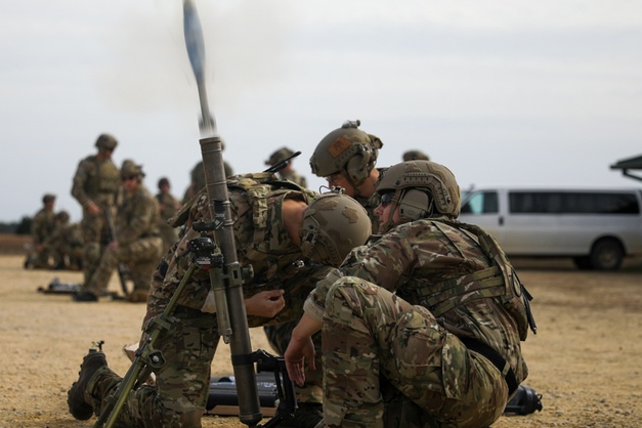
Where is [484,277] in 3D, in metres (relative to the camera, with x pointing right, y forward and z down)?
(0.73, 4.92, 0.29)

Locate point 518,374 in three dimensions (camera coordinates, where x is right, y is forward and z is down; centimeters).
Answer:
(89, 498, 72)

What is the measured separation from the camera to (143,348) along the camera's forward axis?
534 cm

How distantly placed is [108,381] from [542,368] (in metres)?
4.78

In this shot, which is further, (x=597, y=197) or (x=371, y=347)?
(x=597, y=197)

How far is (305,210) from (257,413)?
3.48ft

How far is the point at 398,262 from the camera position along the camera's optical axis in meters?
4.82

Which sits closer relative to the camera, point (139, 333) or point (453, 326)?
point (453, 326)

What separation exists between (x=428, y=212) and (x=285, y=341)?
6.33ft

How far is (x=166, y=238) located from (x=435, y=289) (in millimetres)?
18758

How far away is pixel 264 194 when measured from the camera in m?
5.92

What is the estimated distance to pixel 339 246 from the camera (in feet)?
18.0

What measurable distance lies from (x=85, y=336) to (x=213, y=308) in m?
5.90

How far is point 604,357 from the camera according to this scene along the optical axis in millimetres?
10732

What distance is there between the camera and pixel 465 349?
4761 mm

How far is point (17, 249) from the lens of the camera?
38381mm

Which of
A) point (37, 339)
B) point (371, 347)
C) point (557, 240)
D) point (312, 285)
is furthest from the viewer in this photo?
point (557, 240)

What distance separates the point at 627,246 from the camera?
28153 mm

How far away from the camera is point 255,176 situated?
6.06 metres

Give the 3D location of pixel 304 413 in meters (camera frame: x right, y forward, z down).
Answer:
(-0.09, 6.07, 1.11)

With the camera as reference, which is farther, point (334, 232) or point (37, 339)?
point (37, 339)

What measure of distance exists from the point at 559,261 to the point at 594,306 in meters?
17.8

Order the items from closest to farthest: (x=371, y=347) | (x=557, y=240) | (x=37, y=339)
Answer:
1. (x=371, y=347)
2. (x=37, y=339)
3. (x=557, y=240)
